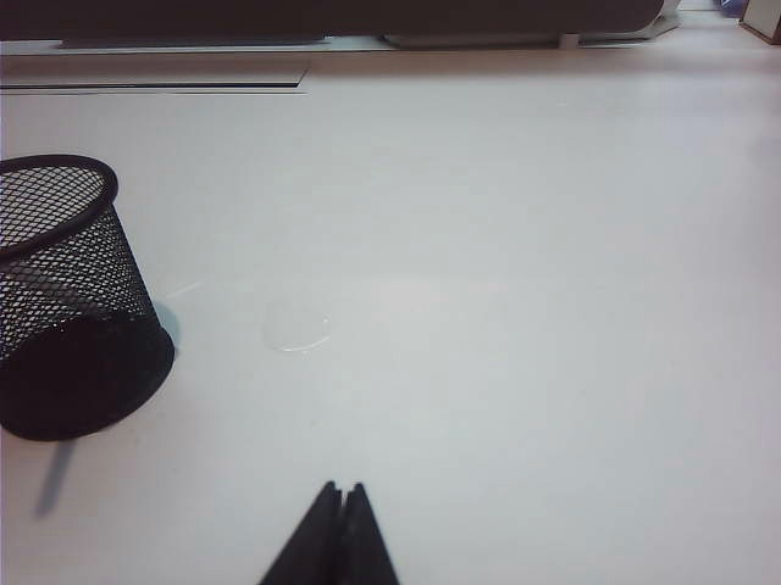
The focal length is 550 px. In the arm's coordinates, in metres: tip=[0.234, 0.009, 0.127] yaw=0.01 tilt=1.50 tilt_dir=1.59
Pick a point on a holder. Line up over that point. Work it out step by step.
Holder: at (67, 306)
Going straight down, the gripper lands: below the image
Offset right in the image ~ -0.132 m
Offset up in the image ~ 0.126 m
Image right, in the arm's axes = (cos(yaw), sin(yaw)) = (cos(0.01), sin(0.01)) = (1.000, 0.010)
Image up, in the arm's axes = (-sin(yaw), cos(yaw)) = (-0.010, 1.000)
Move = offset right * image right + offset up * image up = -0.132 * (1.000, 0.010) + 0.126 * (-0.010, 1.000) = (-0.133, 0.125) m
Target = tip + move = (0.234, 0.009) + (-0.133, 0.125) = (0.101, 0.134) m
Length of the move = sqrt((-0.133)**2 + 0.125**2) = 0.183 m
Already lined up (within 0.02 m)? 0.183 >= 0.02, so no
